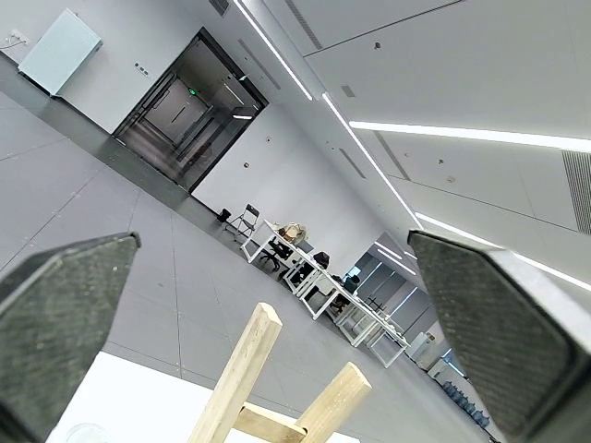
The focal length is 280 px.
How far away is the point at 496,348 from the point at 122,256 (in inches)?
3.92

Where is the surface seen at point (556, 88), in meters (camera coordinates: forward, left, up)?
(1.890, -1.838, 0.965)

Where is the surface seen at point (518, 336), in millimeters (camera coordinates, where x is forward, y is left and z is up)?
(59, -48, -23)

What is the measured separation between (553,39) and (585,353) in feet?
8.362

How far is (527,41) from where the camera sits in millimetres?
1784

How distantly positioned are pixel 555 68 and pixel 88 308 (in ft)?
8.892

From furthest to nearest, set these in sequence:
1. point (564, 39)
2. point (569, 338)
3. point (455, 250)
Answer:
point (564, 39), point (455, 250), point (569, 338)

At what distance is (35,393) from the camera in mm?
60

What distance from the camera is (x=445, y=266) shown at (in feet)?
0.256

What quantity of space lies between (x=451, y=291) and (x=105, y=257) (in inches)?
3.62

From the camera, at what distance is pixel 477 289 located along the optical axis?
0.067m

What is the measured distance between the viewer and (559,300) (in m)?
0.056

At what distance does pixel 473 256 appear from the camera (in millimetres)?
67

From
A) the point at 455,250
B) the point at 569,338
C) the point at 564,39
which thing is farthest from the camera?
the point at 564,39

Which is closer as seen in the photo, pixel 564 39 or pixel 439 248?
pixel 439 248

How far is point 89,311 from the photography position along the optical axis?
66 mm

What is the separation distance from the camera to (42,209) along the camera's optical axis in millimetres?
1777

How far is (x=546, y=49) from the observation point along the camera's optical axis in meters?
1.743

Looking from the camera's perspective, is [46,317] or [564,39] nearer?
[46,317]

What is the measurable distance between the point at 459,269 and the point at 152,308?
6.369 feet

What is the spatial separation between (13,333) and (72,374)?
0.017 metres

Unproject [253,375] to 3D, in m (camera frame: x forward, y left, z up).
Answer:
(0.212, 0.027, -0.111)

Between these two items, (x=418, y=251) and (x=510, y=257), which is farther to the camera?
(x=418, y=251)
